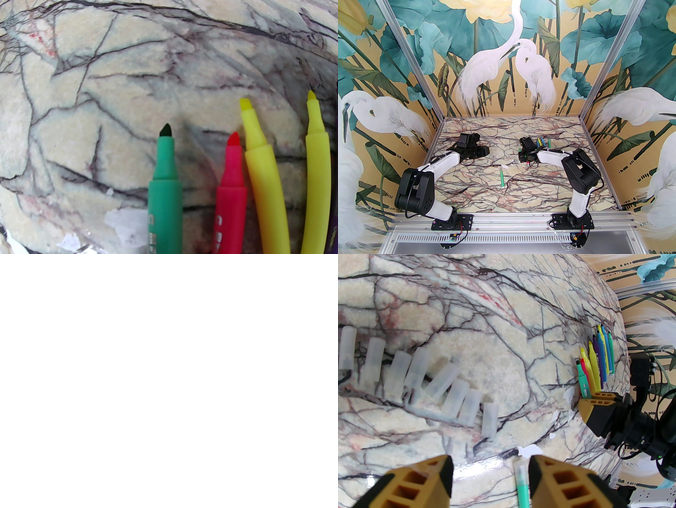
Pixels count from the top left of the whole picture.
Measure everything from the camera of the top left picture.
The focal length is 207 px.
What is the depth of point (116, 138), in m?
0.115
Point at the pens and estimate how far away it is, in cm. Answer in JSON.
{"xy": [266, 187], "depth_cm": 8.6}
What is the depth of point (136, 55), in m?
0.120
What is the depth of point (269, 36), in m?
0.107
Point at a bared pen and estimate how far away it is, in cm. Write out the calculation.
Pixel: (165, 171)
Endpoints: (148, 212), (182, 212)
Size in the image = 182 - 148 = 34 px
True size ≈ 1.4 cm
Distance = focal length · true size / size in the image = 207 · 1.4 / 34 = 8.5 cm
